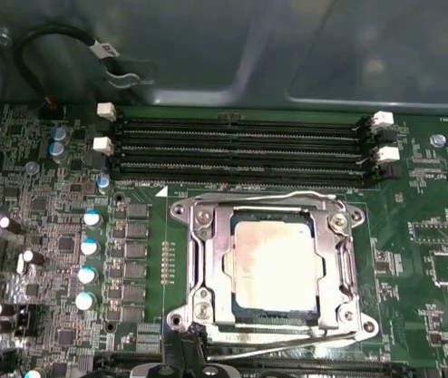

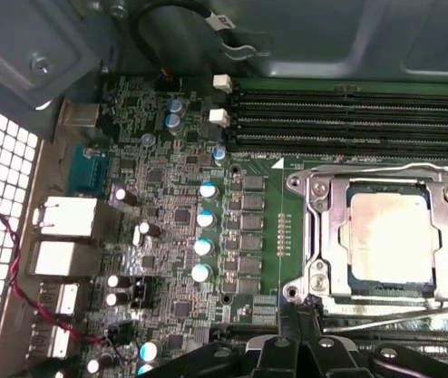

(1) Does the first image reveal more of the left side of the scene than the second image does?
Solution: No.
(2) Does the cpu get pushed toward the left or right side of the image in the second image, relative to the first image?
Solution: Right.
